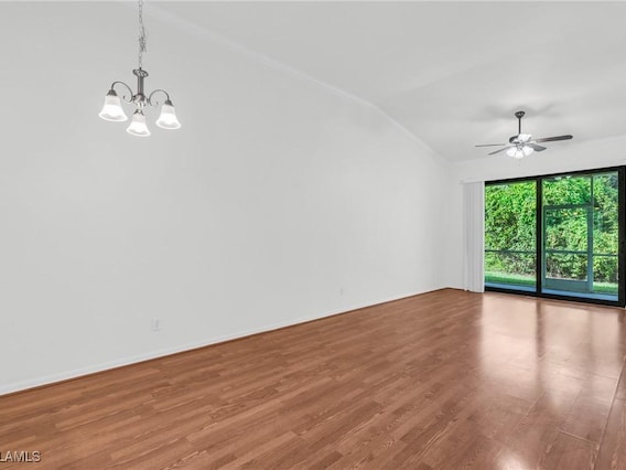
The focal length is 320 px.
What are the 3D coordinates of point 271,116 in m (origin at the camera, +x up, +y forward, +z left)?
(1.55, 4.21, 0.54)

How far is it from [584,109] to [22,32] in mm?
6799

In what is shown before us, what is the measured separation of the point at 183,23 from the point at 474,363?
4.55 metres

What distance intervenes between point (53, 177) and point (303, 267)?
9.58ft

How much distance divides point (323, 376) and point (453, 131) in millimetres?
5216

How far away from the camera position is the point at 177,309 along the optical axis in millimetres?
3411

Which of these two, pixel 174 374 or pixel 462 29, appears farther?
pixel 462 29

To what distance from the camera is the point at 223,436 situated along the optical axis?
78.3 inches

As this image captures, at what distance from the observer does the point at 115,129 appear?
3007mm

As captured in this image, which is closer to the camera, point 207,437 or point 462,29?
point 207,437

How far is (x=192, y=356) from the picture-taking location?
10.8 feet

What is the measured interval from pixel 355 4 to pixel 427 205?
457cm

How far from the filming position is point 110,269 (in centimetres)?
301

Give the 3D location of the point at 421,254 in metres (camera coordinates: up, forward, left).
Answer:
(-0.41, 6.77, -2.31)

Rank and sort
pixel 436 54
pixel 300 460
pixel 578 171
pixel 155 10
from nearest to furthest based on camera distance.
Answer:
pixel 300 460 < pixel 155 10 < pixel 436 54 < pixel 578 171

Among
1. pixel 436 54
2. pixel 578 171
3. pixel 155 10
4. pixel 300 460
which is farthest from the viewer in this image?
pixel 578 171

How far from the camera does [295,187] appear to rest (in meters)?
4.48

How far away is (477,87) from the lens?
4.52 m

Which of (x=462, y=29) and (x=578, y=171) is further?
(x=578, y=171)

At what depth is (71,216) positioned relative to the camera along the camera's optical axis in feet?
9.22

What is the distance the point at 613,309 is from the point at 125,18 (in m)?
7.94

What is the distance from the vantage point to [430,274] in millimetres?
7015

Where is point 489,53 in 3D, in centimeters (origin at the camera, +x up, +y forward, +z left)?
(217, 380, -212)
